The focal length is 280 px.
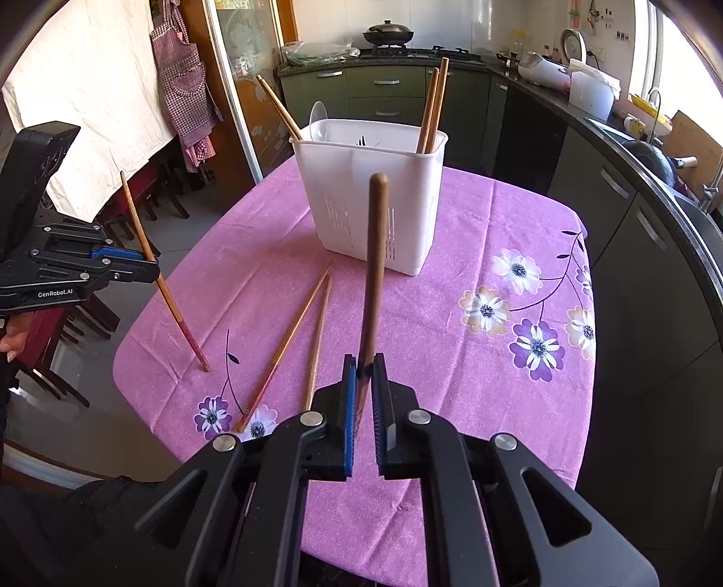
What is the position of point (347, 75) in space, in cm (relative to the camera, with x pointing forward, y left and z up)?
(124.7, 6.5, 130.7)

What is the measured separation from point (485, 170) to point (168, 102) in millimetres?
1858

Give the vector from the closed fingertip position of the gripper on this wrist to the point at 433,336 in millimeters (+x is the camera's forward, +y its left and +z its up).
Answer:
(146, -75, -3)

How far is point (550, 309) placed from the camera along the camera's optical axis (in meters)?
0.276

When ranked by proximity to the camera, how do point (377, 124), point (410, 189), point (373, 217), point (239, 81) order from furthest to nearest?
point (239, 81) → point (377, 124) → point (410, 189) → point (373, 217)

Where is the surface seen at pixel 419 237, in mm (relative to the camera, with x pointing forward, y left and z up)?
(266, -60, 60)

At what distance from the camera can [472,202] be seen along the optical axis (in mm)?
397

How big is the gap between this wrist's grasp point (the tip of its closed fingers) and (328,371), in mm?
144

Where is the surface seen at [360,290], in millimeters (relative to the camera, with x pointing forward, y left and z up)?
(317, -2, 9)

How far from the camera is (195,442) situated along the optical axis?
226 mm

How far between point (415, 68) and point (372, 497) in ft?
5.928

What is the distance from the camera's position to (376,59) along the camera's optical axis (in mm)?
1170

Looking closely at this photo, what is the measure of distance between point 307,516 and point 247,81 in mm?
1606

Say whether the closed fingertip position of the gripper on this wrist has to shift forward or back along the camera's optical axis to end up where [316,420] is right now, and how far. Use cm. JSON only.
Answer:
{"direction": "back", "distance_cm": 5.0}

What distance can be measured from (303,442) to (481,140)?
1.976m

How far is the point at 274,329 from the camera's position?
29.7cm

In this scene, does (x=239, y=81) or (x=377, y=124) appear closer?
(x=377, y=124)

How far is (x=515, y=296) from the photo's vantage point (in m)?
0.291

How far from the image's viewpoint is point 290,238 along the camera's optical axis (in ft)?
1.250

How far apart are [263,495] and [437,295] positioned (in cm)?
28.1

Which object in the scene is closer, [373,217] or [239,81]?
[373,217]

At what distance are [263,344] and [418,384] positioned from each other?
166mm

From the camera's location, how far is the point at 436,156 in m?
0.195

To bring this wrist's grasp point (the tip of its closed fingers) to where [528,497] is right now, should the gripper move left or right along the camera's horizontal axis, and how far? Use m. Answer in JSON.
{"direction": "right", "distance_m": 0.039}

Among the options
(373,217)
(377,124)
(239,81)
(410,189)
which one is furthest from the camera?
(239,81)

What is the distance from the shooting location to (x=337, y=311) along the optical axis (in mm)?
304

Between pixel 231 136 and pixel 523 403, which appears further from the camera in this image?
pixel 231 136
